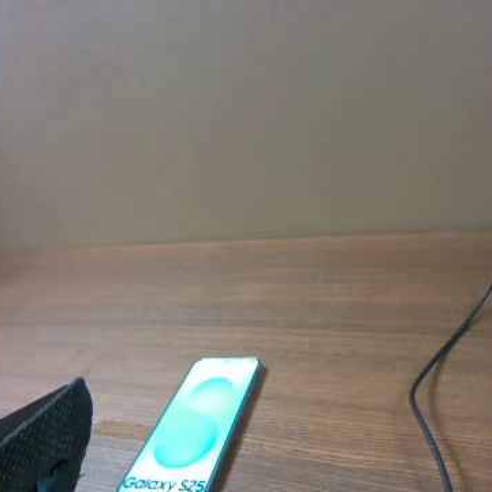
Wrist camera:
Compute the lateral displacement of the phone from the center of the fingertips.
a: 9.1 cm right
b: 9.1 cm left

b

Looking down the gripper's axis, how far ahead of the tips is the phone?
a: 33.2 cm
b: 16.0 cm

b

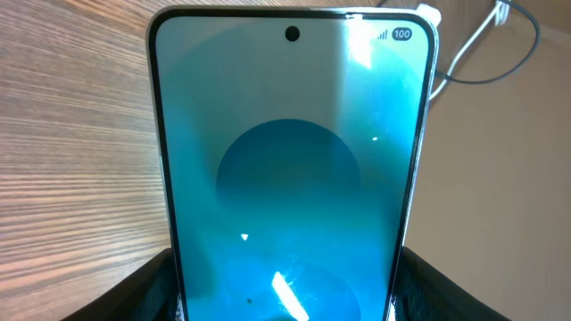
Compute the lateral displacement of the phone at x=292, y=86 from the center of the fingertips.

0.2 cm right

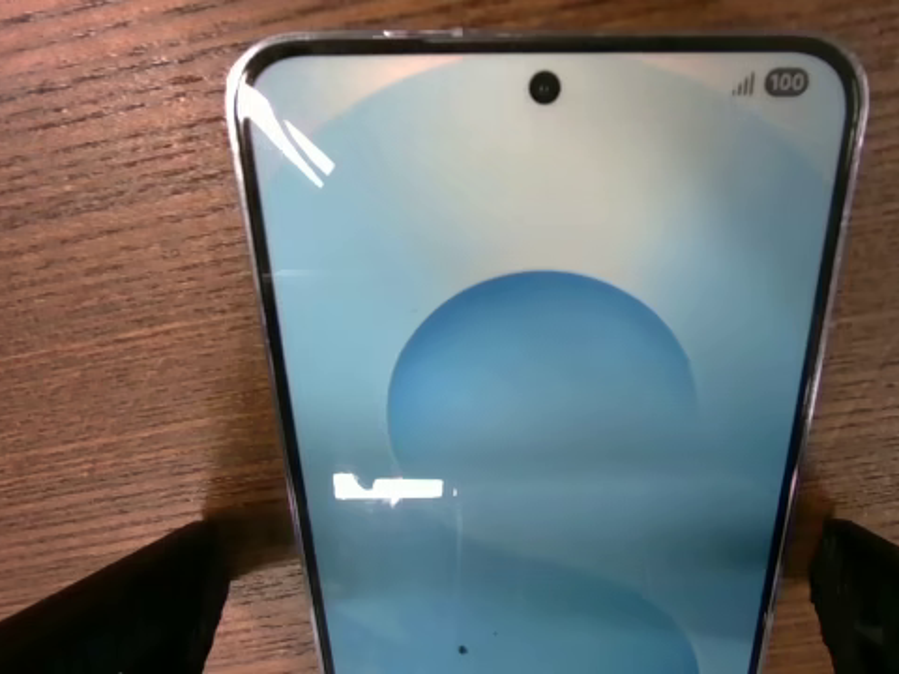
Compute the lateral displacement of the phone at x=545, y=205 from the center of the fingertips.

0.4 cm right

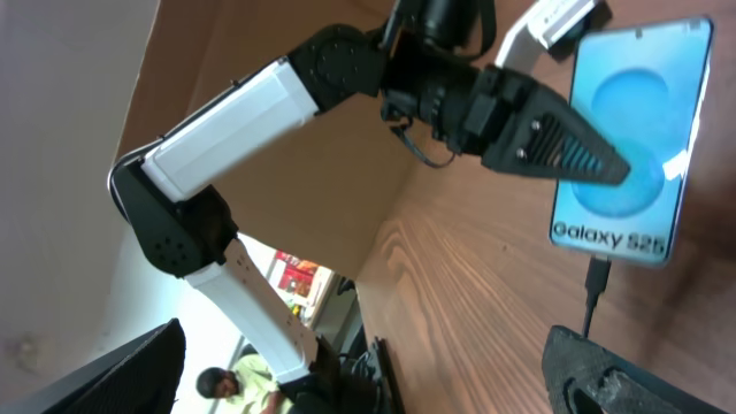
Compute the lateral displacement of the phone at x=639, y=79 from the center of the fingertips.
a: 16.7 cm left
b: 16.7 cm right

b

